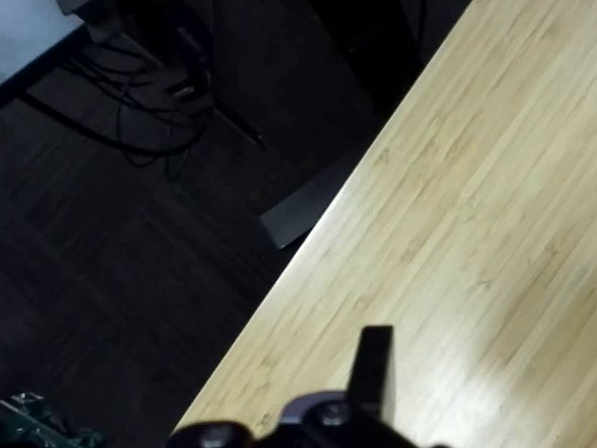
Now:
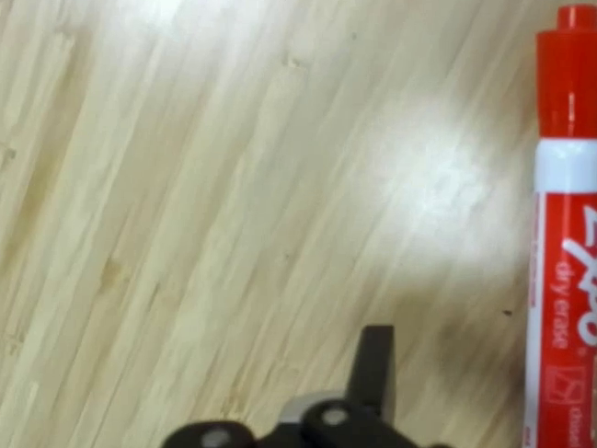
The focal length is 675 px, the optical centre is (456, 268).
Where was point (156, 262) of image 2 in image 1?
out of view
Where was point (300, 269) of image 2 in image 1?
out of view
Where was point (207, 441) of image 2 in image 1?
on the gripper
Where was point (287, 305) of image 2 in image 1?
out of view
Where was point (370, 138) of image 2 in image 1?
out of view
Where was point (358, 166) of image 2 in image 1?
out of view
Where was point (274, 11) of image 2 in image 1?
out of view
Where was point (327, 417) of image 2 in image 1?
on the gripper
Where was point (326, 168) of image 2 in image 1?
out of view
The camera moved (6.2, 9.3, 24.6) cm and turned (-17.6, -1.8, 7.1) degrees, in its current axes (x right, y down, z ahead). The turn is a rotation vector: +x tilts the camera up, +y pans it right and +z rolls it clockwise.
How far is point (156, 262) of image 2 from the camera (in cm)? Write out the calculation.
Same point in image 1: out of view, so can't triangulate
Depth by eye ~ 18.3 cm
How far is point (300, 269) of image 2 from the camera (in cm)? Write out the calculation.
Same point in image 1: out of view, so can't triangulate
Depth by eye ~ 17.8 cm
